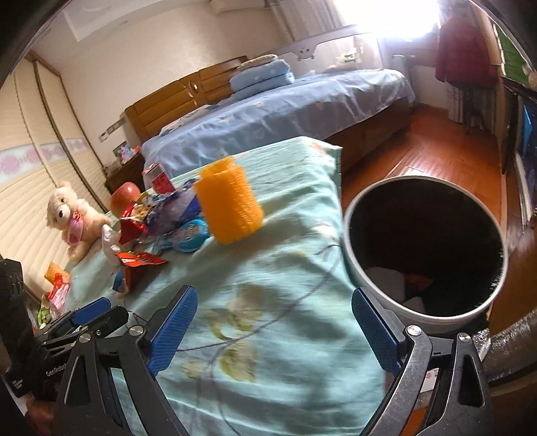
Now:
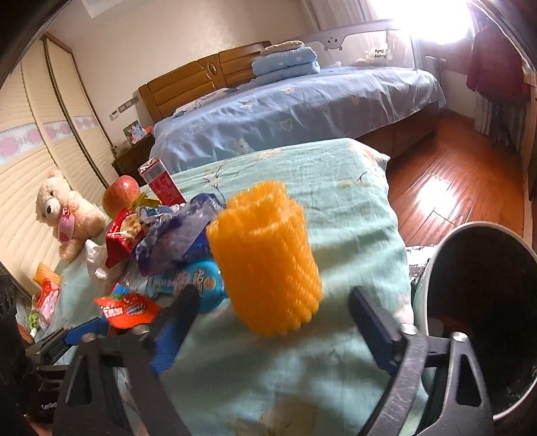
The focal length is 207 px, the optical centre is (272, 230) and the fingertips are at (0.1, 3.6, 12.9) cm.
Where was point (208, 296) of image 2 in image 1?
[196, 237]
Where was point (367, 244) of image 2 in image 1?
[299, 196]
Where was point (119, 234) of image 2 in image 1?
[130, 218]
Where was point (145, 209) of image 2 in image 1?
[151, 196]
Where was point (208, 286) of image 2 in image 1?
[196, 231]
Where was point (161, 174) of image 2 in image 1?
[161, 174]
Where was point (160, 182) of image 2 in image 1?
[160, 180]
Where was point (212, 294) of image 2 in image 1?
[198, 236]
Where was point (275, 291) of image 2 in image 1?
[229, 209]
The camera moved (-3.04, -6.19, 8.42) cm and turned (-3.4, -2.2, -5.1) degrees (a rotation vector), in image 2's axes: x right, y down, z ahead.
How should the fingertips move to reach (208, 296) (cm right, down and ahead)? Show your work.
Same point in image 1: (196, 237)
Lens distortion: small
Corrected for the turn = (196, 237) rotated by (3.4, 2.2, 5.1) degrees = (205, 218)
Shift in y = 218 - 296 = -78 px
Pixels from centre = 218 - 230 = -12 px
Depth = (focal length × move down - pixels from centre × move ahead) / shift = (207 × (-6.19) - (-12) × 8.42) / (-78) = (-1281.33 - (-101.04)) / (-78) = -1180.29 / (-78) = 15.1 cm
Right of the camera ≈ -5.0 cm
Down from the camera ≈ 5.2 cm
Offset = (right, down, depth) - fingertips = (-5.0, 5.2, 15.1) - (0.1, 3.6, 12.9) = (-5.1, 1.6, 2.2) cm
Would closing now pinch that exact spot? no
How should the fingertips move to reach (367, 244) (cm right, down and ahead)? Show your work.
Same point in image 1: (299, 196)
Lens distortion: small
Corrected for the turn = (299, 196) rotated by (3.4, 2.2, 5.1) degrees = (311, 186)
Shift in y = 186 - 244 = -58 px
Pixels from centre = 186 - 230 = -44 px
Depth = (focal length × move down - pixels from centre × move ahead) / shift = (207 × (-6.19) - (-44) × 8.42) / (-58) = (-1281.33 - (-370.48)) / (-58) = -910.85 / (-58) = 15.7 cm
Right of the camera ≈ 7.8 cm
Down from the camera ≈ 1.2 cm
Offset = (right, down, depth) - fingertips = (7.8, 1.2, 15.7) - (0.1, 3.6, 12.9) = (7.7, -2.4, 2.8) cm
Would closing now pinch that exact spot? no
